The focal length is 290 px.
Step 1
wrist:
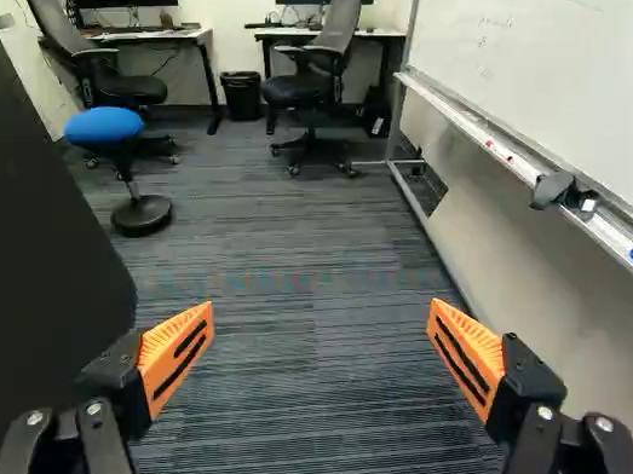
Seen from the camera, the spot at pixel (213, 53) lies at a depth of 2.72 metres.
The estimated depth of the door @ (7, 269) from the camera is 0.53 metres.
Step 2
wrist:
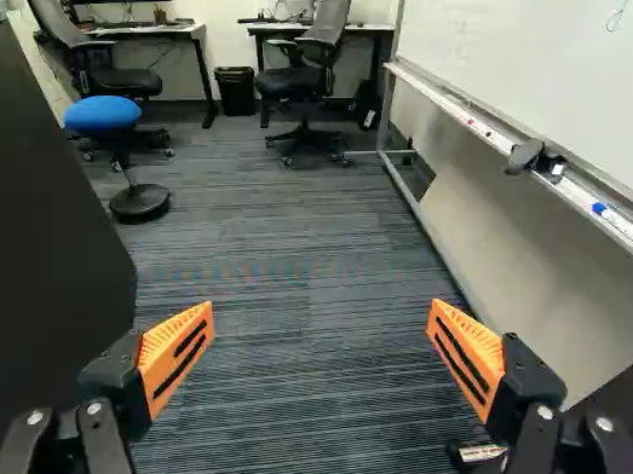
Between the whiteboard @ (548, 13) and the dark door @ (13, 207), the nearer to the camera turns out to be the dark door.
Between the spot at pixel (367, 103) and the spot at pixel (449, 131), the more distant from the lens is the spot at pixel (367, 103).
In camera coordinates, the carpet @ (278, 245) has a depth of 1.48 metres.
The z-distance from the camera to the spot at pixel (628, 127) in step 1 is 0.55 metres.
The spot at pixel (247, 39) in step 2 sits 2.74 metres from the camera.
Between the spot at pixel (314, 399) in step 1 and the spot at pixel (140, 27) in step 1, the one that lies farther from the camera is the spot at pixel (140, 27) in step 1.
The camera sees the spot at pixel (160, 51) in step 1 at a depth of 2.70 metres.
